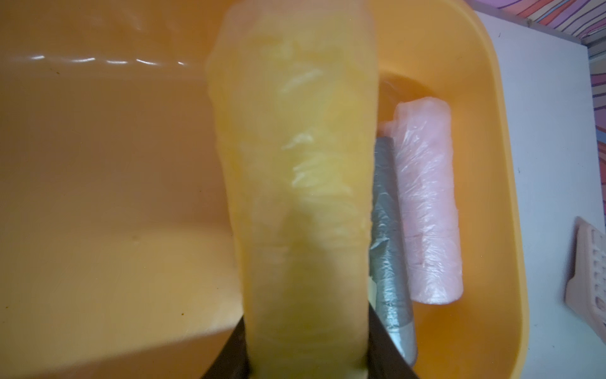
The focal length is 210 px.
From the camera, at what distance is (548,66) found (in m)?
0.298

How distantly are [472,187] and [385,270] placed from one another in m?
0.089

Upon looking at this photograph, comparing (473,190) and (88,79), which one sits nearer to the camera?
(88,79)

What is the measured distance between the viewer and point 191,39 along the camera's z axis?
12.6cm

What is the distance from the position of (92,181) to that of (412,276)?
0.708 ft

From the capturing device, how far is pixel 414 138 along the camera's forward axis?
14.9 cm

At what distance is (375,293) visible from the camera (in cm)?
13.5

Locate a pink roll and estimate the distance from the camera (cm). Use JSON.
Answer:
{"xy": [426, 203], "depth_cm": 15.2}

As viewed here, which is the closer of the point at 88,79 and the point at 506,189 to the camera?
the point at 88,79

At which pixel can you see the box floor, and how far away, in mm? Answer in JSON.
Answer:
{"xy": [114, 164], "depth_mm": 127}

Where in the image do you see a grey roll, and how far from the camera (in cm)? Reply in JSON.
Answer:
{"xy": [387, 230], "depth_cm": 13.9}

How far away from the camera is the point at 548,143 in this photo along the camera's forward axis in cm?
28.9

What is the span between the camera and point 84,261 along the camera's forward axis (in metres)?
0.122

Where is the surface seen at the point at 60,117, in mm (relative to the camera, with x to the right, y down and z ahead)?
(-137, -36, 119)

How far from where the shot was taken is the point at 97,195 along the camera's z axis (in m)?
0.124

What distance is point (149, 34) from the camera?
119 millimetres

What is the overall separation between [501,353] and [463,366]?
0.082ft

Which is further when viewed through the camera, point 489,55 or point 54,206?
point 489,55

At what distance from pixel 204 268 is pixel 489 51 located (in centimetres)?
23.6

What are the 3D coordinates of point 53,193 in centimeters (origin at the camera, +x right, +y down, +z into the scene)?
(-14.0, 0.4, 11.8)
